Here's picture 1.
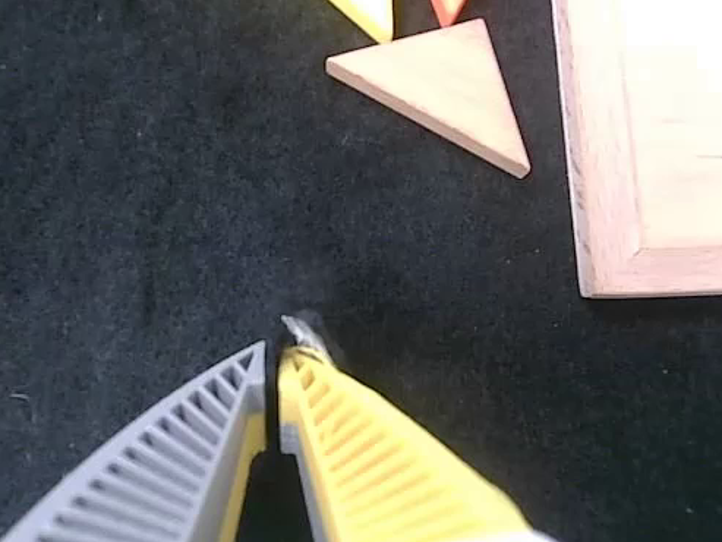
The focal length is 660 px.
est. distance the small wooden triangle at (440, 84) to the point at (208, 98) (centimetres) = 5.0
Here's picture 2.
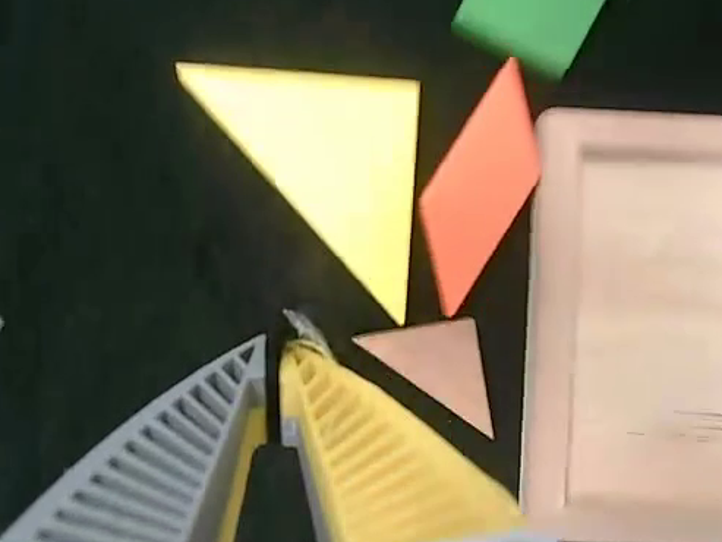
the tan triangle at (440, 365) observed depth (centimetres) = 18.7
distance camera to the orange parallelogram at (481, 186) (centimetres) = 18.4
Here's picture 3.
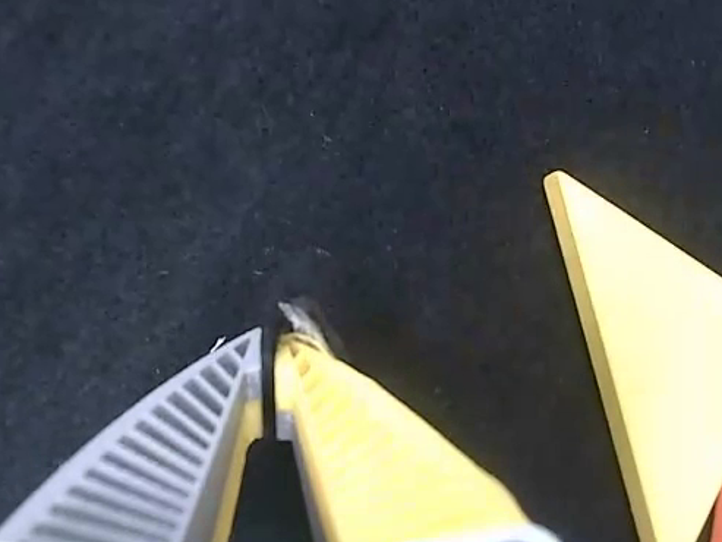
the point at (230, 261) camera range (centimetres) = 14.6
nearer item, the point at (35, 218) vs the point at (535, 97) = point at (35, 218)
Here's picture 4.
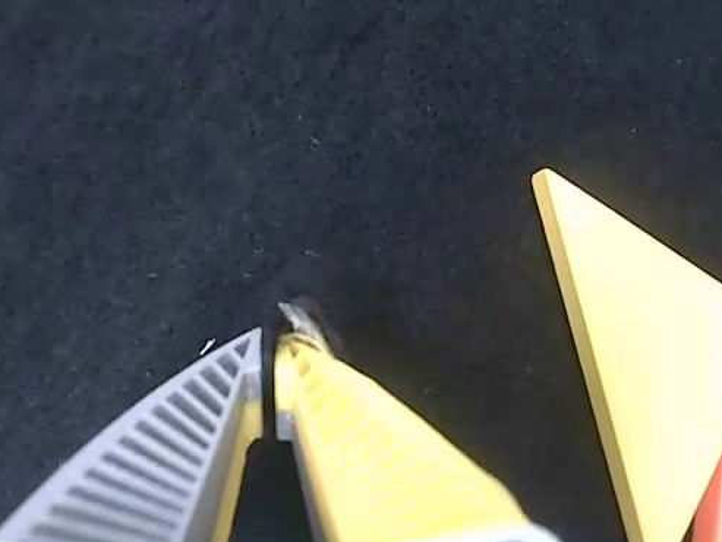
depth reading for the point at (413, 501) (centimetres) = 8.9
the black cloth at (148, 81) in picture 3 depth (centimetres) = 14.7
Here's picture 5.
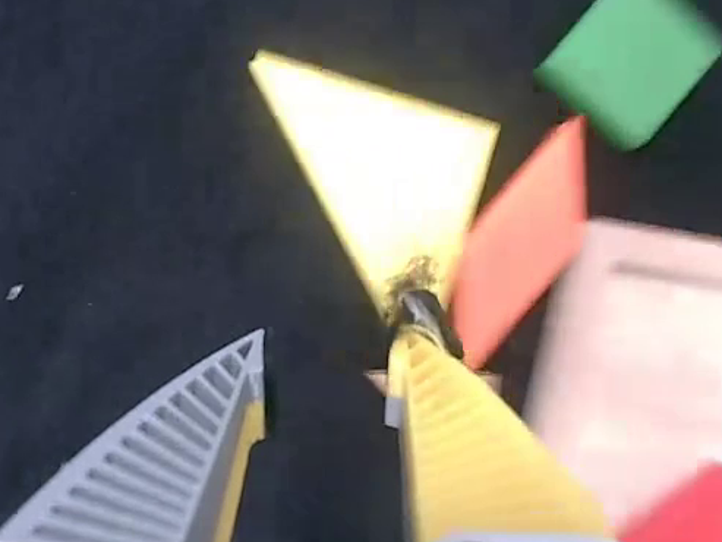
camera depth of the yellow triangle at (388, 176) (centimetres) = 17.8
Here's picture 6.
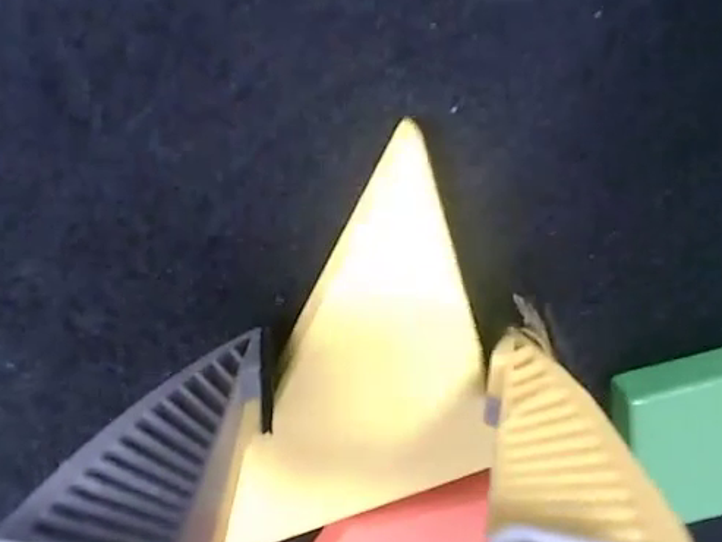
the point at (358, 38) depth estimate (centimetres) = 9.5
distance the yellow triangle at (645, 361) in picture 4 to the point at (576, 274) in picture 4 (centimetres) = 2.5
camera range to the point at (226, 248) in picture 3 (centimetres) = 14.6
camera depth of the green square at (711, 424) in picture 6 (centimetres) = 12.8
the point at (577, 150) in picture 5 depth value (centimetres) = 18.9
